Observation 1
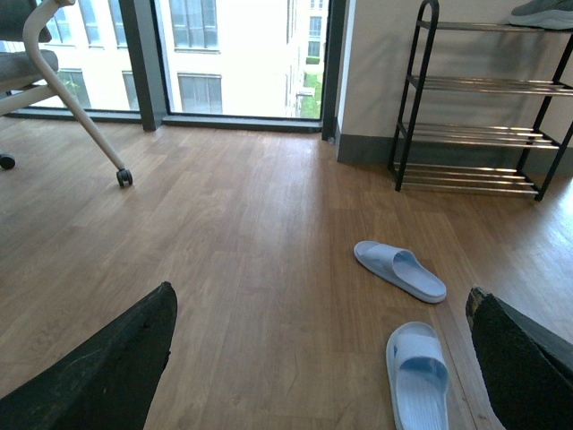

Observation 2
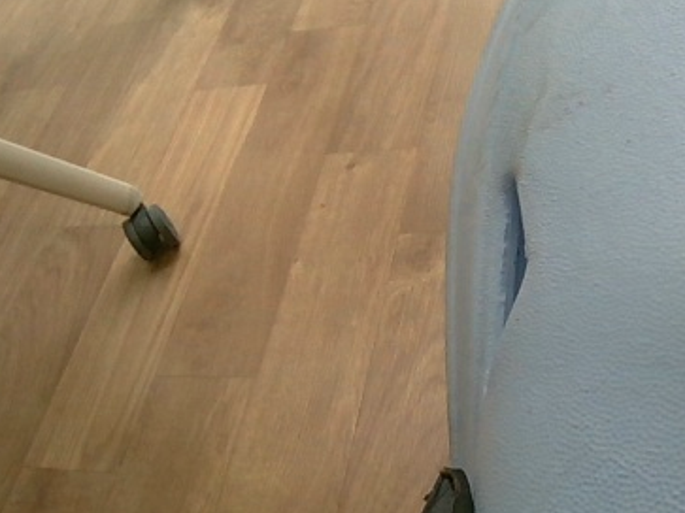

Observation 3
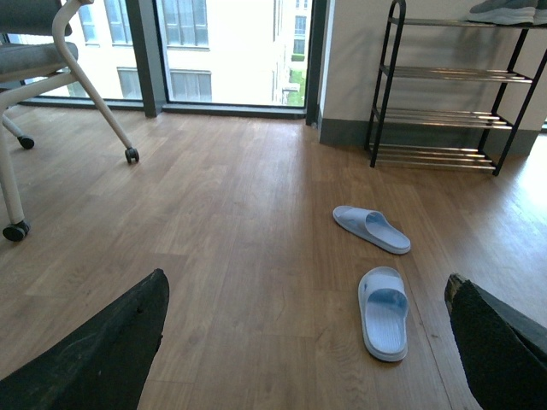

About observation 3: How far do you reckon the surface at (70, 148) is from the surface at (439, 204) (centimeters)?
About 146.6 centimetres
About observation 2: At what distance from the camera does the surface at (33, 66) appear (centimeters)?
About 122.3 centimetres
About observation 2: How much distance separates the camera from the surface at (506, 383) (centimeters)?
About 7.8 centimetres
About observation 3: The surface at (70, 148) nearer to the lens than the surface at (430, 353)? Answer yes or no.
No
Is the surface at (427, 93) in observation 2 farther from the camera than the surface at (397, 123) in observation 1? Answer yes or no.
No
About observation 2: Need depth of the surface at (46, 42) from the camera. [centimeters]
About 126.1 centimetres
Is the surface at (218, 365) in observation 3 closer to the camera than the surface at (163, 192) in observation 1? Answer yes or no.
Yes
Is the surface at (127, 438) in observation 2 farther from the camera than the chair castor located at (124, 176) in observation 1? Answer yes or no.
No
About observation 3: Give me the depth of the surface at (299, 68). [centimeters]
About 196.2 centimetres
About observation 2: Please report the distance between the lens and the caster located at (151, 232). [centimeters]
About 83.1 centimetres
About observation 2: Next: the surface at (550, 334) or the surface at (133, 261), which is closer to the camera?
The surface at (550, 334)
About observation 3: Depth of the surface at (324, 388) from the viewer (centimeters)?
About 58.4 centimetres
